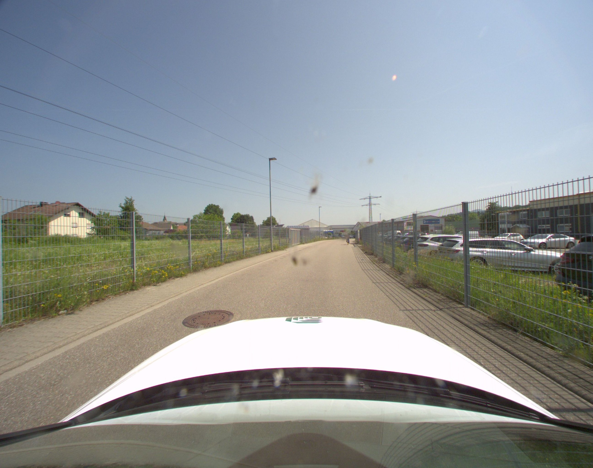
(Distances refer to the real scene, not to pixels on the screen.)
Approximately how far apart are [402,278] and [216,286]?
5676 mm

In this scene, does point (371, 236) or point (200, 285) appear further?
point (371, 236)

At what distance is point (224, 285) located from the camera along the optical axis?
21.7ft

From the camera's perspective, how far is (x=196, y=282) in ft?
22.5

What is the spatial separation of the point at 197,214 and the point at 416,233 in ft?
176

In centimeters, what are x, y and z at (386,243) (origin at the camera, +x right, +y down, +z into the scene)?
(411, 52, 1066)

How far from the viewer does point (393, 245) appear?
9.36m

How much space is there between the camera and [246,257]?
43.4ft

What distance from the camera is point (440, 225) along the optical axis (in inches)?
211

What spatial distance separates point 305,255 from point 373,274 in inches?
294

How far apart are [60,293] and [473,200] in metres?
7.99

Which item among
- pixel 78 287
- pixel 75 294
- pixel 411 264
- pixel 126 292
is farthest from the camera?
pixel 411 264

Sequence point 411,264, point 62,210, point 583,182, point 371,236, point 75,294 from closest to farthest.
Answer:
point 583,182, point 75,294, point 411,264, point 371,236, point 62,210

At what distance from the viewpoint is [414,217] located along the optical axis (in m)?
6.92

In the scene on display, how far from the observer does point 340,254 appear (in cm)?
1564

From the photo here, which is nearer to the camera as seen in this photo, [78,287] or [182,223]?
[78,287]

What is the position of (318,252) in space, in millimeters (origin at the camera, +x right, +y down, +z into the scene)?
(1416, 1572, 18048)

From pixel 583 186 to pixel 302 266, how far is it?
8.54 meters

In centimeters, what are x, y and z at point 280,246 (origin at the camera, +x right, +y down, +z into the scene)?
(-181, 126, 1980)

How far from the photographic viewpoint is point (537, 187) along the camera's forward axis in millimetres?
2955

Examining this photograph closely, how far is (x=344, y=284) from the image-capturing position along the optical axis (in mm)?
6551

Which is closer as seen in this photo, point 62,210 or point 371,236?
point 371,236

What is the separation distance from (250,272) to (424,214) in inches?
247
